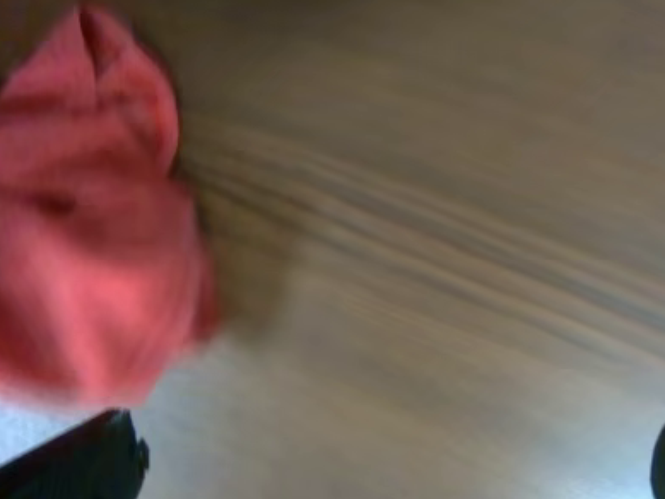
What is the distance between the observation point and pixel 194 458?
0.291m

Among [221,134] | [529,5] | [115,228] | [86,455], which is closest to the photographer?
[86,455]

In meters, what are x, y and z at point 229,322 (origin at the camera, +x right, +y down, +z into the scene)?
(-0.049, 0.035, 0.278)

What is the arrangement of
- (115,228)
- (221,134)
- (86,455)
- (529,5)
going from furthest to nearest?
(221,134), (115,228), (529,5), (86,455)

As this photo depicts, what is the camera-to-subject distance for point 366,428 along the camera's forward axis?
0.862 ft

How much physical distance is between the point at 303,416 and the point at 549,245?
14.1 cm

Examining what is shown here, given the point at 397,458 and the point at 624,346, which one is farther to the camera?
the point at 397,458

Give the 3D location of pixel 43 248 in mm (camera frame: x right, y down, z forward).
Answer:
(-118, -1, 242)

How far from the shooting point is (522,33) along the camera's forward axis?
0.226 m

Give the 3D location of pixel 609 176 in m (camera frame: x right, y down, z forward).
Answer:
(0.116, -0.031, 0.221)

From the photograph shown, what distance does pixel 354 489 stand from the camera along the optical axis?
0.268 m

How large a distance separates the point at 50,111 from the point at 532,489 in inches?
11.08

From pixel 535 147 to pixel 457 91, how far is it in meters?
0.042

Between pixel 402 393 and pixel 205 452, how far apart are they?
0.107 m

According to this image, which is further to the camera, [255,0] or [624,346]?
[255,0]

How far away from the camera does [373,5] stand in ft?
0.799

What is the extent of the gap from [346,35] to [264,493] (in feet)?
0.732

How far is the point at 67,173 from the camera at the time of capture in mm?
259

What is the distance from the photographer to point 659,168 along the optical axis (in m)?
0.215

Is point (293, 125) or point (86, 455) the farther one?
point (293, 125)

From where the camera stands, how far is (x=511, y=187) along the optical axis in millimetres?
233

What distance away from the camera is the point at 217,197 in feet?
0.899

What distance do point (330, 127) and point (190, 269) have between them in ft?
0.292
